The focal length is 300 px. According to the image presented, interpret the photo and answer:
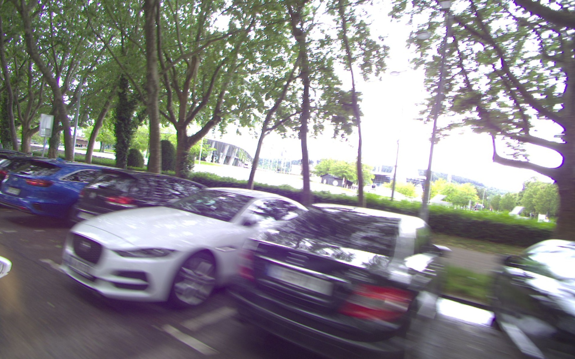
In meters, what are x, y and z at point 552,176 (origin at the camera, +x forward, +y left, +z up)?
(10.92, -9.74, 0.38)

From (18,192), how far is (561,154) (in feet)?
53.1

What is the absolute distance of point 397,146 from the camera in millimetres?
16010

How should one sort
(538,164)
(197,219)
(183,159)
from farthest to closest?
(183,159)
(538,164)
(197,219)

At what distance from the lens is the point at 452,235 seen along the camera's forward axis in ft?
43.4

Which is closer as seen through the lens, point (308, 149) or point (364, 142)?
point (308, 149)

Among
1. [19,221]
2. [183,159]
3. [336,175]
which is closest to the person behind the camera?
[19,221]

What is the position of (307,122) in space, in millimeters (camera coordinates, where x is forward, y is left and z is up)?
(8547, -543, 1822)

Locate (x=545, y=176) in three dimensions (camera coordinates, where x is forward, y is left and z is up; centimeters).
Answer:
(1115, -970, 40)

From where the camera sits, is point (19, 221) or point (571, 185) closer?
point (19, 221)

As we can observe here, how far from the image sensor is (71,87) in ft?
118

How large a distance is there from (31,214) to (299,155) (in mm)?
6213

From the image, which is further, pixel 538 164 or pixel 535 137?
pixel 535 137

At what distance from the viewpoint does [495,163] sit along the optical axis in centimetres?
1296

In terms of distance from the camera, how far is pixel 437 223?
13.5m

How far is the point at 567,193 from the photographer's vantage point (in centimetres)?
1046

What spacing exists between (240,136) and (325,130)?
6.67m

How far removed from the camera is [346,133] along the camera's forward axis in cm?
1737

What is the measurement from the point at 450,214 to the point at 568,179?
4.10 m

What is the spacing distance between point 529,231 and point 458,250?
4.27m

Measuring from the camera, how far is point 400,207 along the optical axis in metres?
15.2

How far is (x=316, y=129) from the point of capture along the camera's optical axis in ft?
74.7

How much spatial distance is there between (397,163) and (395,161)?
16cm
